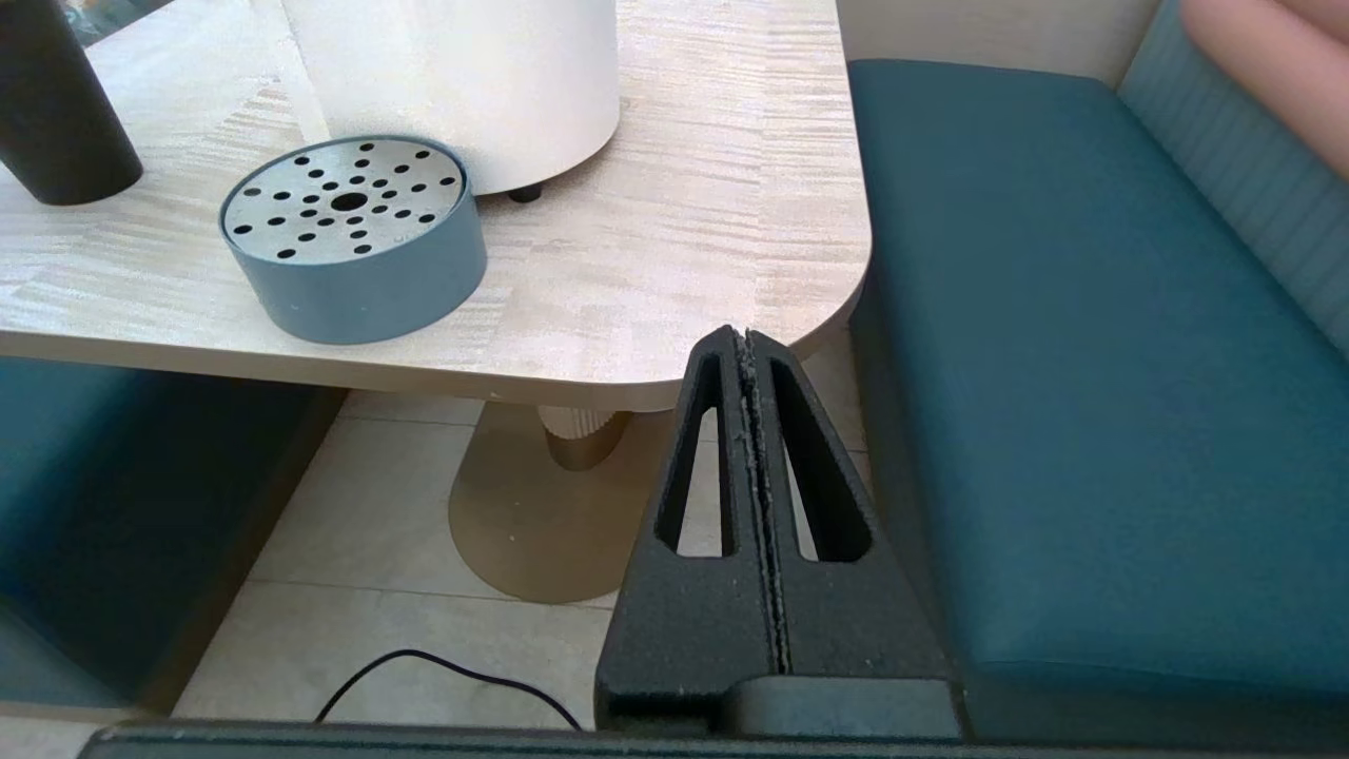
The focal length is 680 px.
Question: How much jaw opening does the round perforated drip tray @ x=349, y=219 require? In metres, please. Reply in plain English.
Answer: Approximately 0.111 metres.

